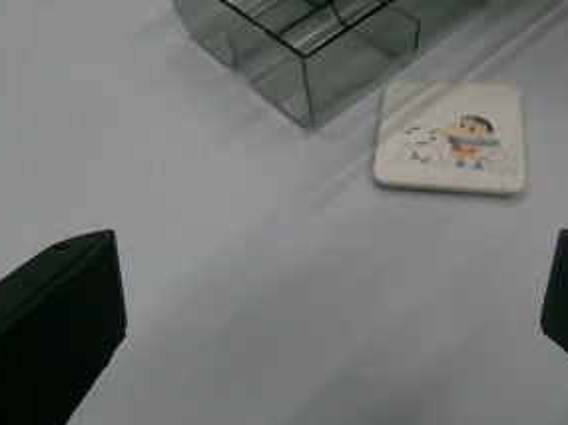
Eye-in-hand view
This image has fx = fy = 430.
Before I pick it up, is the square cartoon card wider than 0.02 metres? True or false?
true

